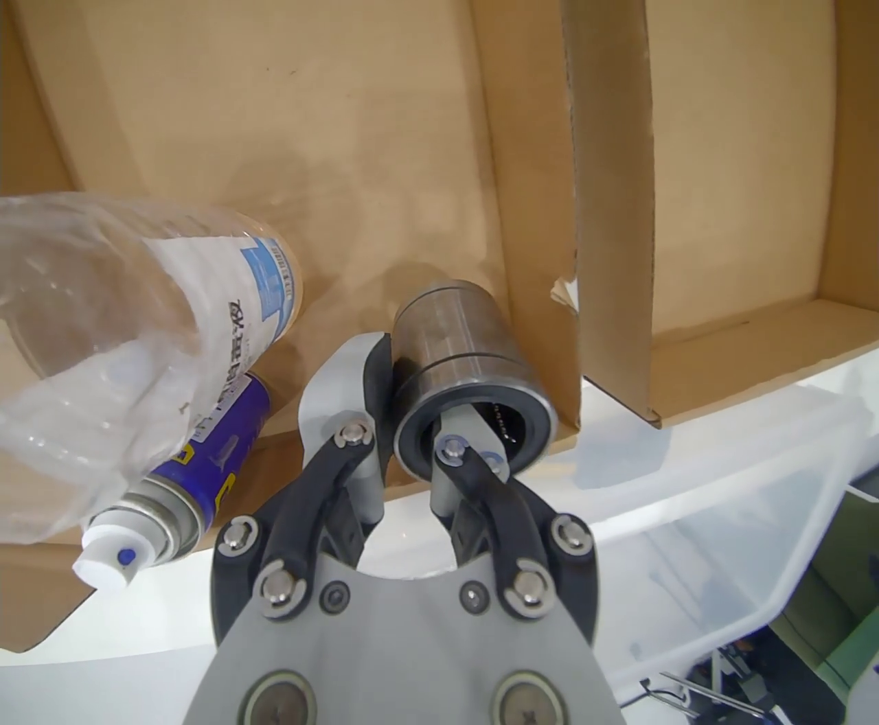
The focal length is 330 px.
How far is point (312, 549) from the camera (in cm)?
6.7
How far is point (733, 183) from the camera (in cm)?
18.6
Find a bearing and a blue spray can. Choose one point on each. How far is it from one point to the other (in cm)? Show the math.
Bearing: pixel (467, 343), depth ≈ 11.5 cm
Blue spray can: pixel (207, 454), depth ≈ 12.5 cm
Gap in the image plane ≈ 10.8 cm
Depth gap = 12.5 − 11.5 = 1.0 cm
Distance = √(gap in the image plane² + depth gap²) = √(10.8² + 1.0²) = 10.8 cm
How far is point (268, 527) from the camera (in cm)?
7.6
